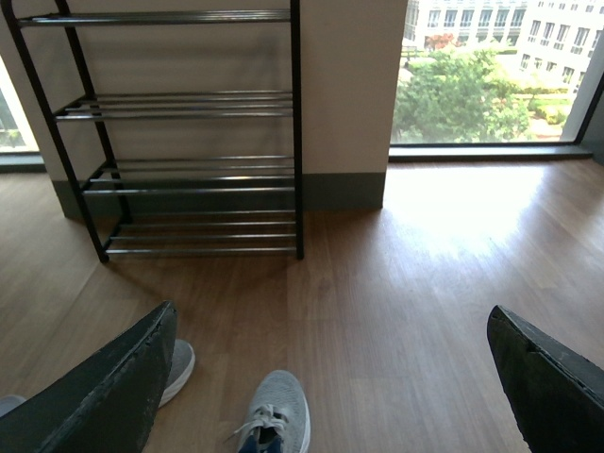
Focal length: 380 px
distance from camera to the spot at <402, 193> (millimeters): 1228
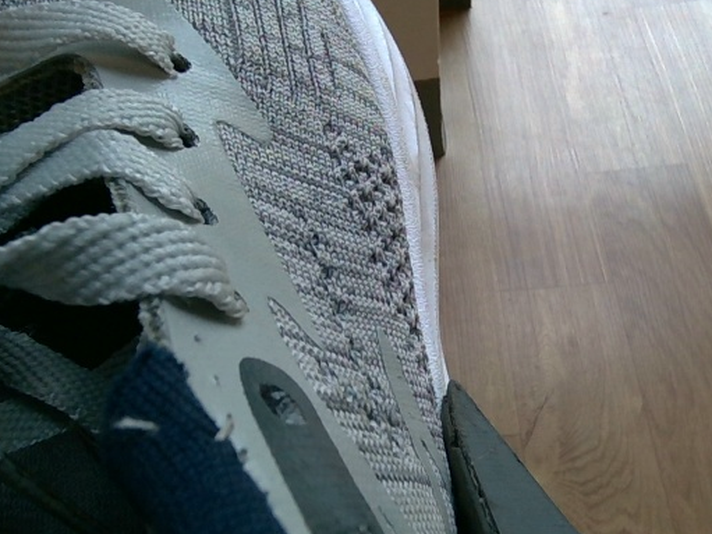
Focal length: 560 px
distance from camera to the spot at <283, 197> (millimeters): 83
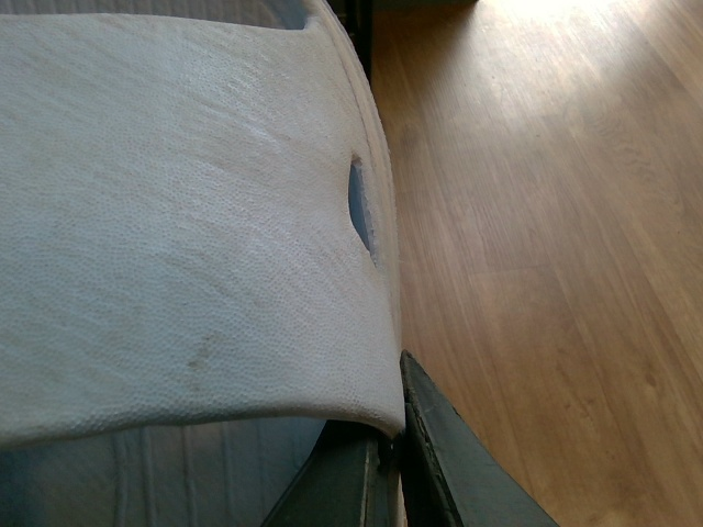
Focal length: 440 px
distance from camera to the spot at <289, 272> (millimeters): 65
